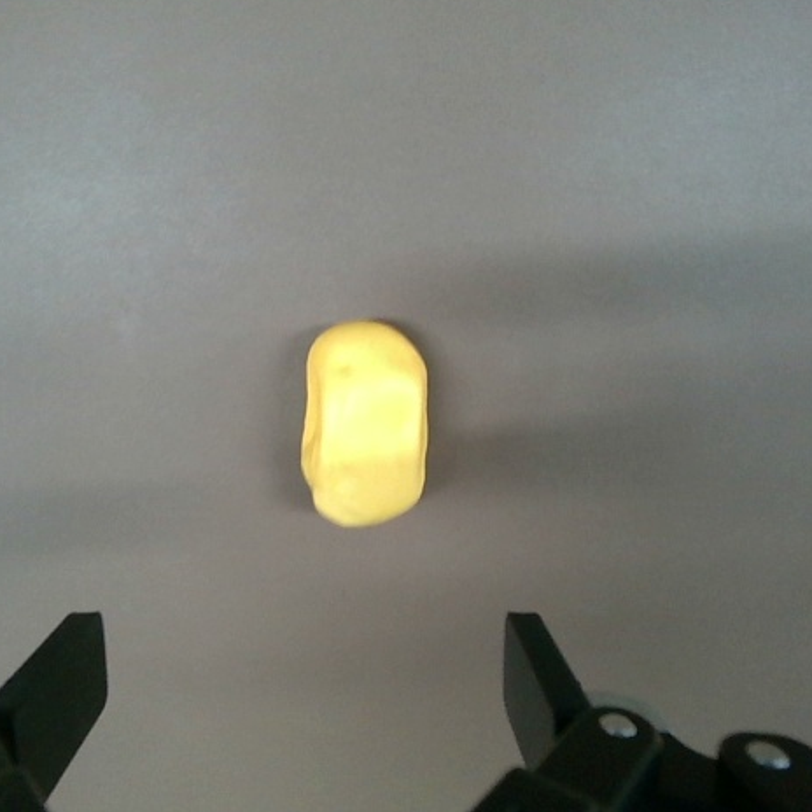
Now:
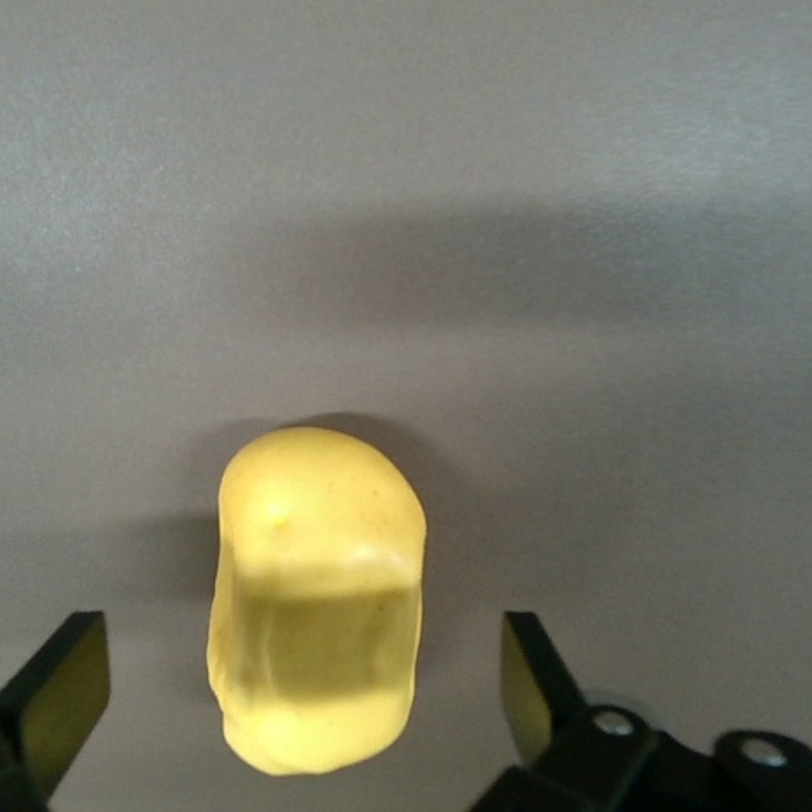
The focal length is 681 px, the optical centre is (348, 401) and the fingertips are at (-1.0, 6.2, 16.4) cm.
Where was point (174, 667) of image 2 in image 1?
[277, 485]
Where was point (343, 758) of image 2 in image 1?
[385, 513]
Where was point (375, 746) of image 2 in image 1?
[403, 506]
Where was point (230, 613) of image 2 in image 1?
[319, 429]
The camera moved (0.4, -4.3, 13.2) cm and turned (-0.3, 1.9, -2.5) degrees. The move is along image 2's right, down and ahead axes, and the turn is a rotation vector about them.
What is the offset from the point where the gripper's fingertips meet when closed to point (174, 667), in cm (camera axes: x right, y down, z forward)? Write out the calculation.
Same point in image 1: (277, 485)
Lens distortion: small
Without the rotation = (277, 485) rotated by (0.3, -1.9, 2.5) degrees = (251, 478)
Shift in y = 478 − 667 = -189 px
Pixels from centre = 478 − 401 = 77 px
Depth = (focal length × move down − pixels from centre × move ahead) / shift = (681 × (-4.3) − 77 × 13.2) / (-189) = (-2928.3 − 1016.4) / (-189) = -3944.7 / (-189) = 20.9 cm
Right of the camera = (x − centre x) × depth / focal length = (174 − 348) × 20.9 / 681 = -5.3 cm
Down from the camera = (y − centre y) × depth / focal length = (667 − 401) × 20.9 / 681 = 8.2 cm
Offset = (right, down, depth) − fingertips = (-5.3, 8.2, 20.9) − (-1.0, 6.2, 16.4) = (-4.3, 2.0, 4.5) cm
Between the fingers? no
